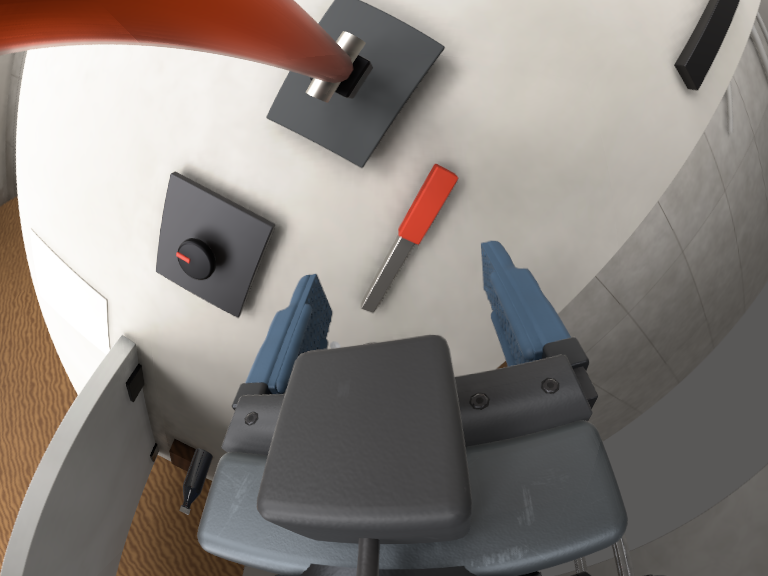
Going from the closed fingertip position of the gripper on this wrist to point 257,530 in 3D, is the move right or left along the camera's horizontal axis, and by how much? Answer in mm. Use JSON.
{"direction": "left", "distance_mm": 36}

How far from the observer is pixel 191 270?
295 millimetres

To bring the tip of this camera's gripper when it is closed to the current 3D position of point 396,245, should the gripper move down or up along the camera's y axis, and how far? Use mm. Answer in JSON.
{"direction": "up", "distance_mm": 39}

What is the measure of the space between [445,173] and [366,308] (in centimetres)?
17.8

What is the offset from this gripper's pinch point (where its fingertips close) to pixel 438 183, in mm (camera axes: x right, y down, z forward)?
(41, -92, 104)

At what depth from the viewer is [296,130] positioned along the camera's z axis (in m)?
0.225

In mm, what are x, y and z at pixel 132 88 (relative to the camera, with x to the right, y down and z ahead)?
(-292, -231, 203)

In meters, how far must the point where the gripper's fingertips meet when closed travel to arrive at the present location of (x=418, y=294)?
0.201

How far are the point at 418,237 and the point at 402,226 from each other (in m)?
0.019

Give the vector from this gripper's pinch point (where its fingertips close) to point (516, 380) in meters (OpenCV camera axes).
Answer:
(0.023, 0.027, -0.093)

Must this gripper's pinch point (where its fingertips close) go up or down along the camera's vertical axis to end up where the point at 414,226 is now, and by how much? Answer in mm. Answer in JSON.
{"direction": "up", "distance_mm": 56}

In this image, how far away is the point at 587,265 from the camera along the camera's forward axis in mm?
323

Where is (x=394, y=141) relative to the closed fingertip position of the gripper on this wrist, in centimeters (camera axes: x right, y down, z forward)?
(0.0, -13.3, 9.9)

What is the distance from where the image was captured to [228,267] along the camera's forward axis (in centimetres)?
31.9

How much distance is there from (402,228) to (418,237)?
19 mm

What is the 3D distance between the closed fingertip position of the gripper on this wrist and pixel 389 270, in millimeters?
165

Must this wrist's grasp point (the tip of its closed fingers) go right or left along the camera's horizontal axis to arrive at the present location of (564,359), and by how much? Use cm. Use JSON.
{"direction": "right", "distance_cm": 3.7}

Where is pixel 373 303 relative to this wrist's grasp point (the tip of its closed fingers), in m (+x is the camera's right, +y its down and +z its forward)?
(-0.022, 0.022, 0.190)

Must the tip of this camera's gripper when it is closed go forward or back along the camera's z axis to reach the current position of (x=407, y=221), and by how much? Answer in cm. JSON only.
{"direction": "forward", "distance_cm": 12.7}

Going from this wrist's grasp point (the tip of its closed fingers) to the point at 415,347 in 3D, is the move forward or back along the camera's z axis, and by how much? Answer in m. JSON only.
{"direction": "back", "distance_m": 0.104}
